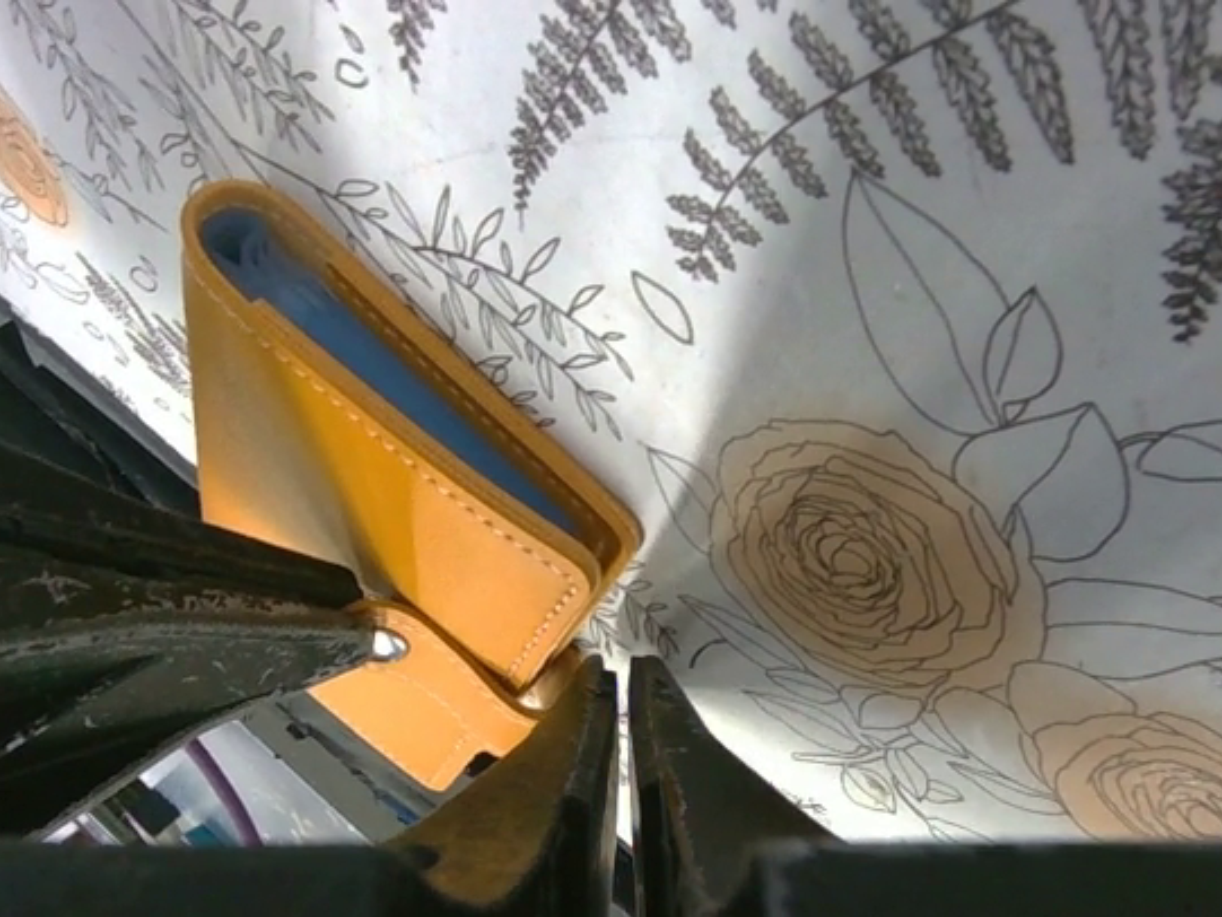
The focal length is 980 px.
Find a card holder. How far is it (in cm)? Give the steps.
Location: (376, 464)
Edges: (188, 337), (547, 672)
Size in the image = √((547 - 188)² + (672 - 337)²) = 491 px
True size ≈ 7.0 cm
Distance from the camera = focal length × true size / size in the image = 980 × 7.0 / 491 = 14.0 cm
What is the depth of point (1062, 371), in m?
0.08
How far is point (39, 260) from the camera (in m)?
0.21
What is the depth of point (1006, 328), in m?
0.08
